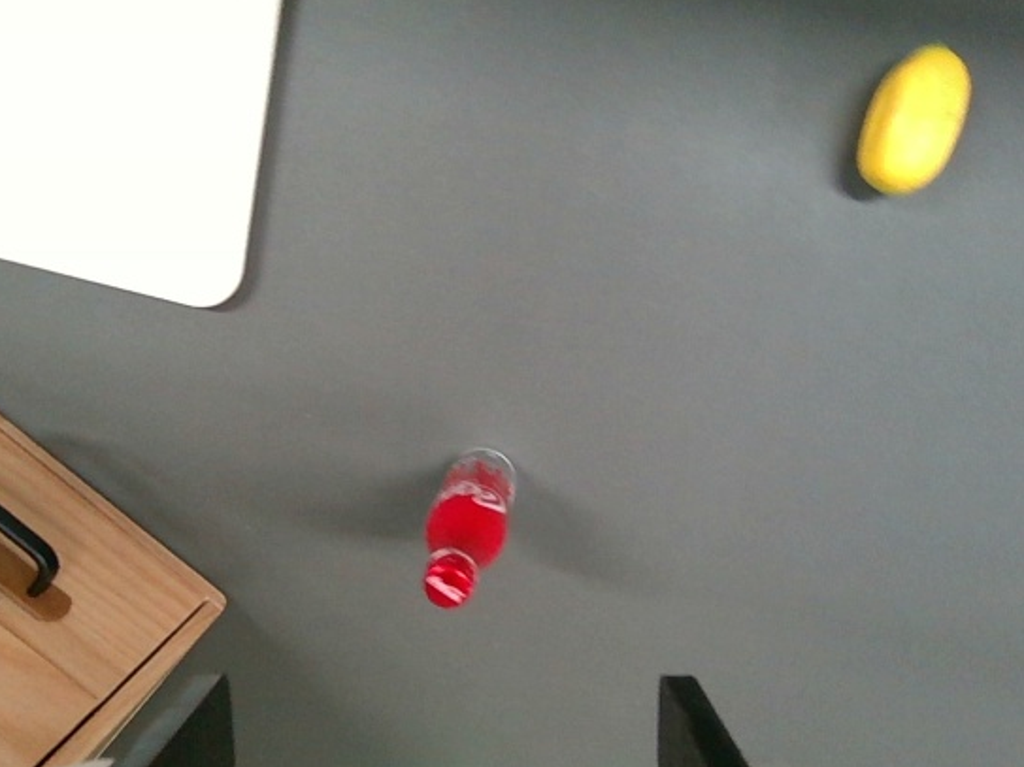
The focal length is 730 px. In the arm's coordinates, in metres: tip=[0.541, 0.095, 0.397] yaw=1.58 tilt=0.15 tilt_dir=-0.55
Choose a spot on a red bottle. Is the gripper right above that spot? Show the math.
Red bottle: at (466, 521)
Where the gripper would land: (514, 371)
Gap right in the image ≈ -0.026 m
Gap up in the image ≈ -0.073 m
Image right, in the arm's axes = (cos(yaw), sin(yaw)) = (cos(1.58), sin(1.58)) = (-0.009, 1.000)
Image up, in the arm's axes = (-sin(yaw), cos(yaw)) = (-1.000, -0.009)
Move = gap right · image right + gap up · image up = -0.026 · (-0.009, 1.000) + (-0.073) · (-1.000, -0.009) = (0.073, -0.025) m
Goal = tip + move = (0.541, 0.095) + (0.073, -0.025) = (0.614, 0.070) m
Distance to move = √(0.073² + (-0.025)²) = 0.077 m
Lined up (within 0.02 m)? 0.077 ≥ 0.02, so no
